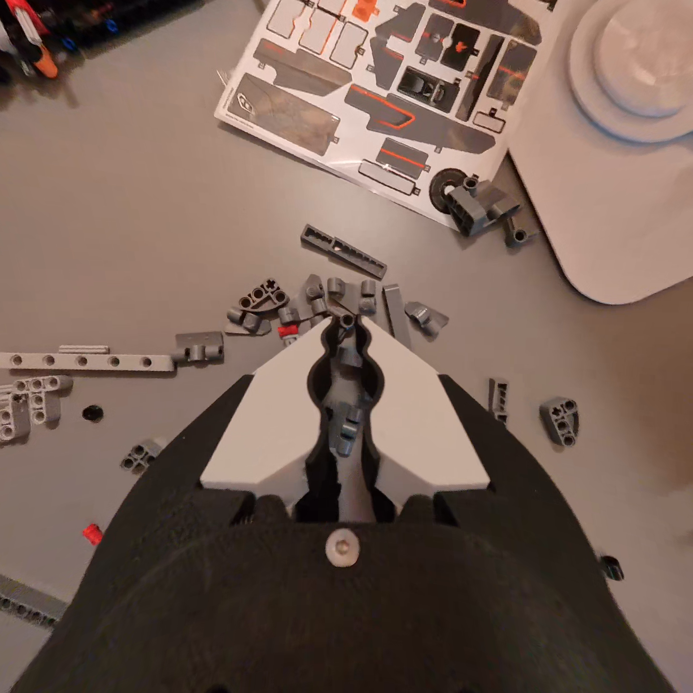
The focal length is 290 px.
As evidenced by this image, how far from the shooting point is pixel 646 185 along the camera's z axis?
0.519 ft

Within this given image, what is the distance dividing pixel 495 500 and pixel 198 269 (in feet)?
0.541

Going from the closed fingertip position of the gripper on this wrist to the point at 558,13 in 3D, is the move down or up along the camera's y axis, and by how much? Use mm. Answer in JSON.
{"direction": "up", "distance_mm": 167}

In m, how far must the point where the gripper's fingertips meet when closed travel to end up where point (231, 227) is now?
0.081

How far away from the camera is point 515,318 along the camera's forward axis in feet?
0.520

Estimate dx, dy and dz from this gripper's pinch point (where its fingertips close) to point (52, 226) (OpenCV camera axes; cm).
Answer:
(-15.9, -5.0, 0.4)

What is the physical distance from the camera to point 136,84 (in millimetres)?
160

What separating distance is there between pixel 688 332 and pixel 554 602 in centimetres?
19.9

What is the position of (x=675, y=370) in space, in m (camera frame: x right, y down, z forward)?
(0.179, 0.013, 0.158)

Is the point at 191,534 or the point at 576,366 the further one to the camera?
the point at 576,366

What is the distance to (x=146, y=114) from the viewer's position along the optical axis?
159 millimetres

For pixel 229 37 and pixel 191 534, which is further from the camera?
pixel 229 37

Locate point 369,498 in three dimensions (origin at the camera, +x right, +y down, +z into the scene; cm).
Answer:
(1.2, 8.1, 15.4)

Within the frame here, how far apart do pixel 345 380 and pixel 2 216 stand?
0.204 meters

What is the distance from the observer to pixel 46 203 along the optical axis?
157 millimetres

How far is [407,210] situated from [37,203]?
0.200m

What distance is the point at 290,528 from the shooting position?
0.170 ft

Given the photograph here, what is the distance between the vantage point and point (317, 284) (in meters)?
0.157

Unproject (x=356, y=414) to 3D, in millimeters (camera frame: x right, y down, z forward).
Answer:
(5, 35, 149)

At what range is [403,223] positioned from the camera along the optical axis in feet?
0.525

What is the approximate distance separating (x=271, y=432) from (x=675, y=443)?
0.215 metres

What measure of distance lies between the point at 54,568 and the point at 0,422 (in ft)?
0.264

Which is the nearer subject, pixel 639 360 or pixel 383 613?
pixel 383 613

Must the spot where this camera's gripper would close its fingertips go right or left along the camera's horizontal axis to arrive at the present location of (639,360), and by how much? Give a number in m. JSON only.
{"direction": "right", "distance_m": 0.159}

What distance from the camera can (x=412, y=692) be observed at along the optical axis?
0.036m
